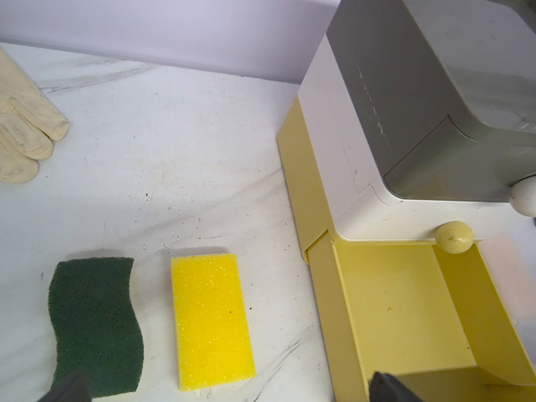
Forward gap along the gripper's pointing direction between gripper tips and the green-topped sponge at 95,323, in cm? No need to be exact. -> 12 cm
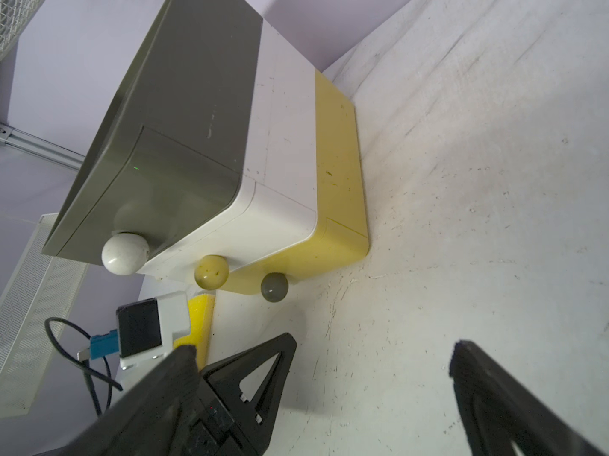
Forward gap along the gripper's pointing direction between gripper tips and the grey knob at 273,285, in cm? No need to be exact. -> 16 cm
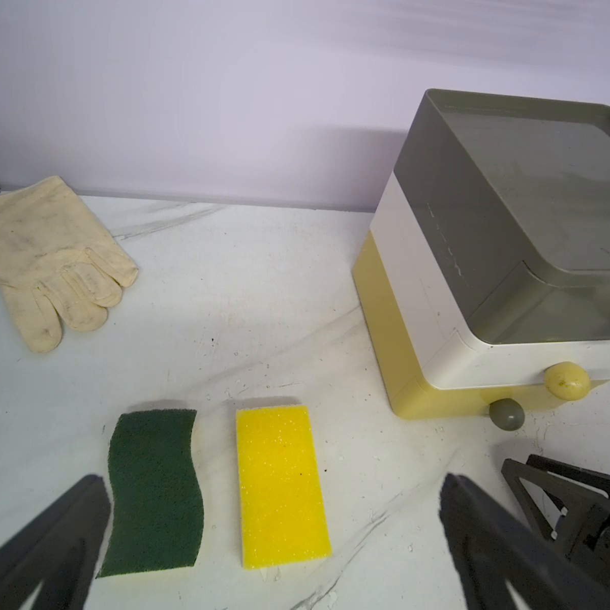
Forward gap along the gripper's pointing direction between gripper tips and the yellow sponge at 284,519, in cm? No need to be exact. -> 11 cm
